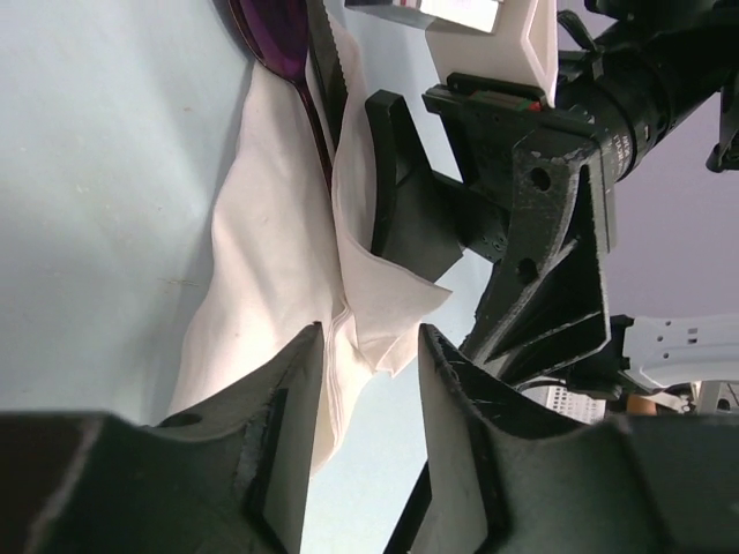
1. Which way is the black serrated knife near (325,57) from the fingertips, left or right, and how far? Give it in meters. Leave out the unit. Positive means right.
-0.019
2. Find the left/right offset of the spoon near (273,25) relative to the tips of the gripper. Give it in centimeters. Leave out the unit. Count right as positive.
-3.4
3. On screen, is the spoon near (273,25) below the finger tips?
no
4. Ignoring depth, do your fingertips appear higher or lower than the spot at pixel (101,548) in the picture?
higher
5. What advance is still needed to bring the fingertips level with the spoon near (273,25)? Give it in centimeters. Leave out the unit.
9.2
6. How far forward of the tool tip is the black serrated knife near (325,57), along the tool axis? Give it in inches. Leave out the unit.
4.6
